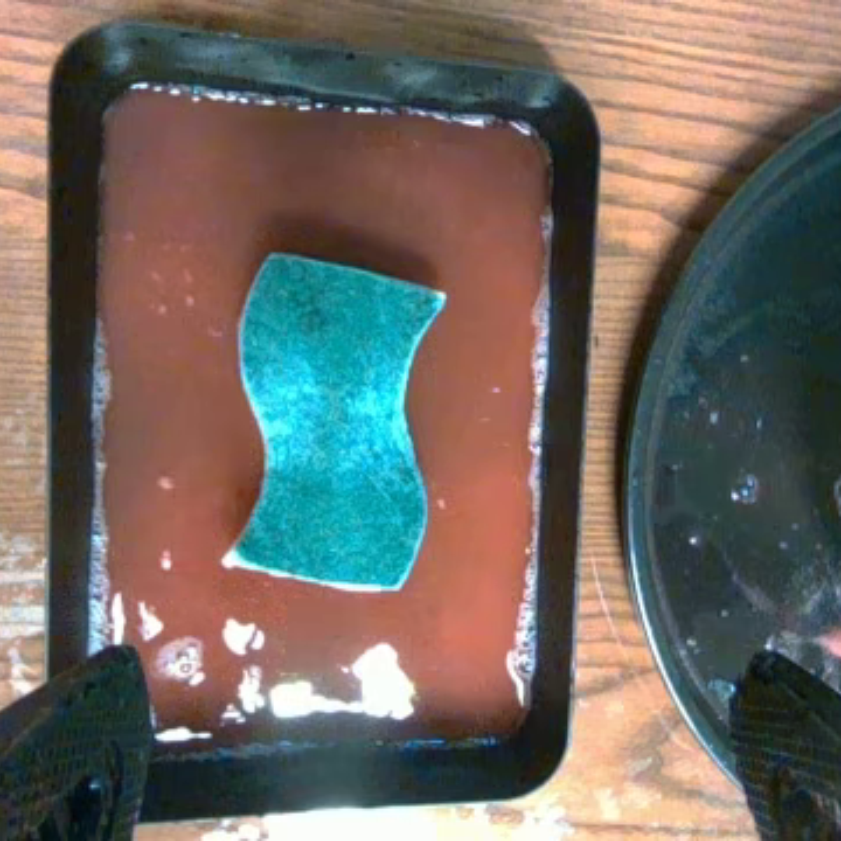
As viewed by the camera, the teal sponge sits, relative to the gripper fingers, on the left.
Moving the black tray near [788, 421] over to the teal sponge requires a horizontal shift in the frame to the left.
